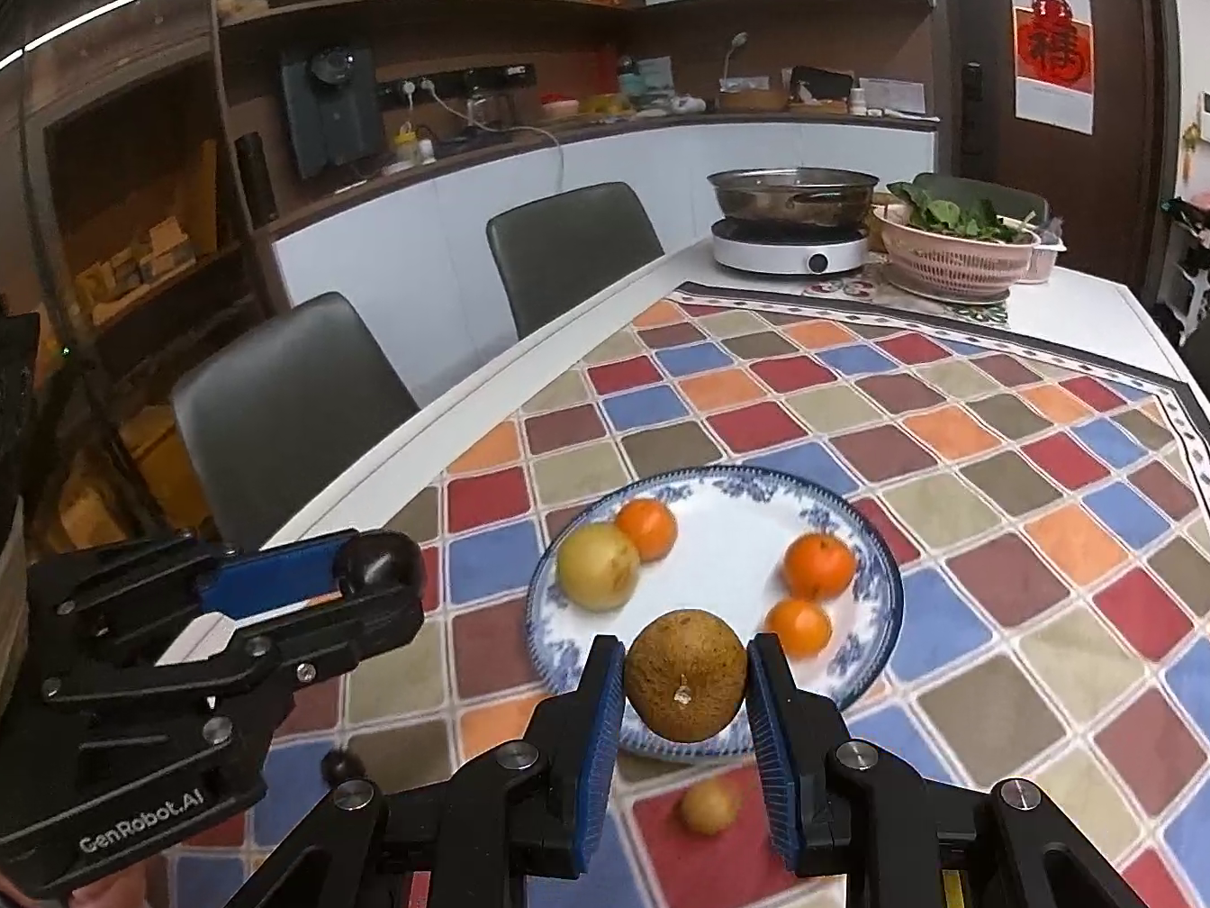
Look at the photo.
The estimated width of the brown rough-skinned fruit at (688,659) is 3 centimetres.
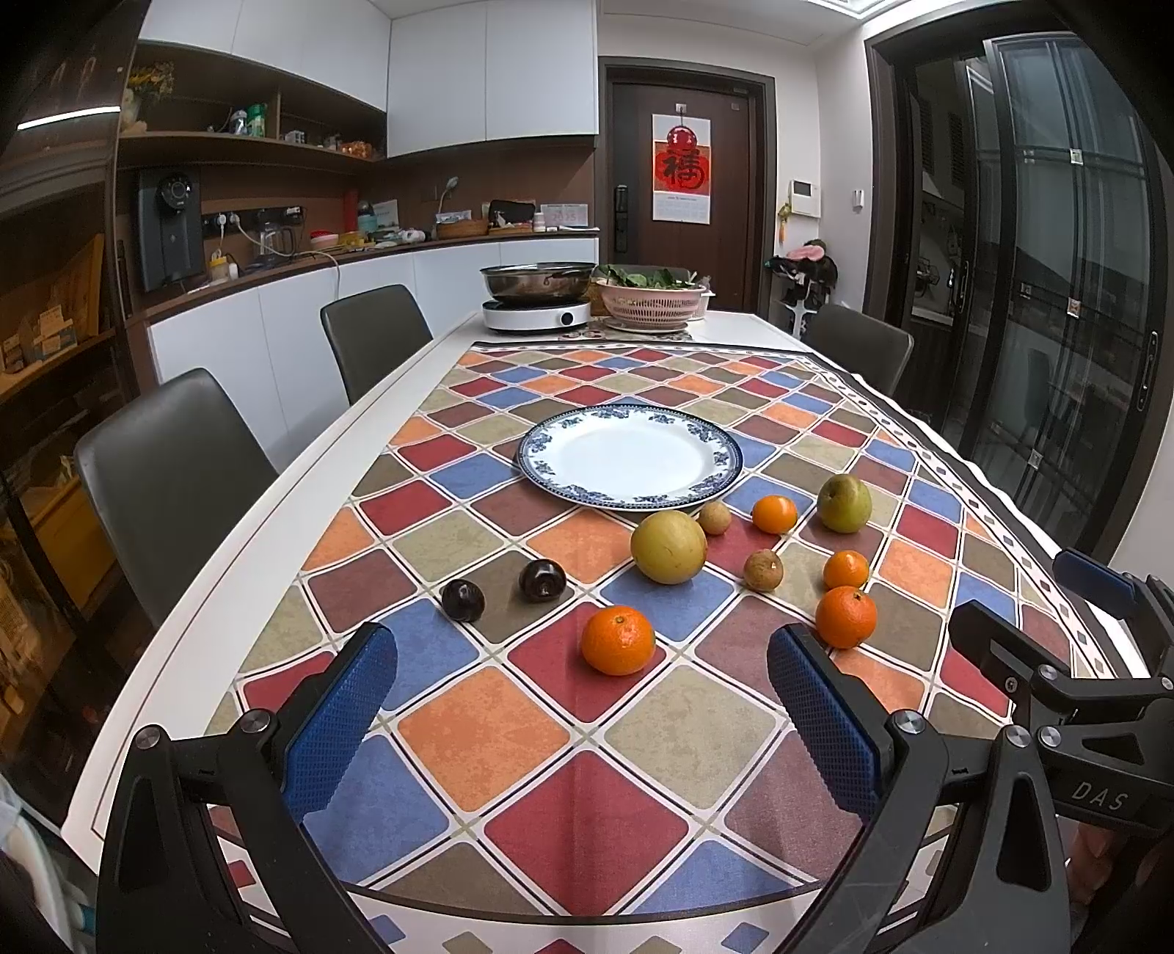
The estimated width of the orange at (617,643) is 4 centimetres.
